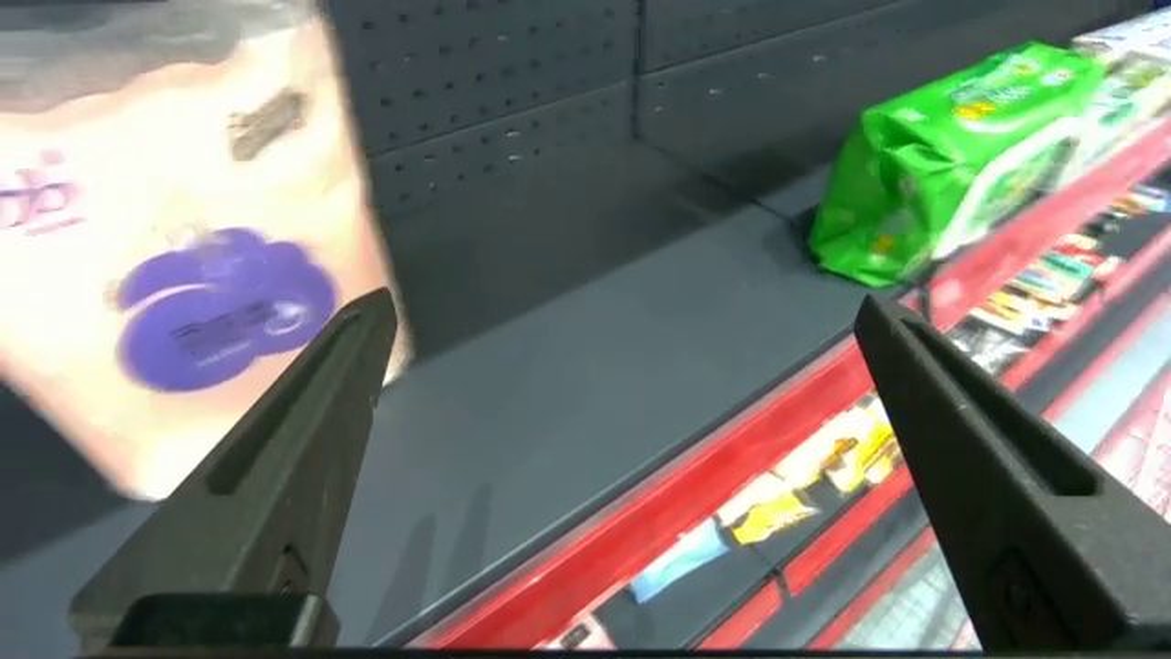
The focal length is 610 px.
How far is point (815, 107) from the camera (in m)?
0.63
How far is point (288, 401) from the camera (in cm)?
9.6
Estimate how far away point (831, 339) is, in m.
0.38
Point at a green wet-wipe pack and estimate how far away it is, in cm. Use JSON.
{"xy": [954, 149], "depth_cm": 34.0}
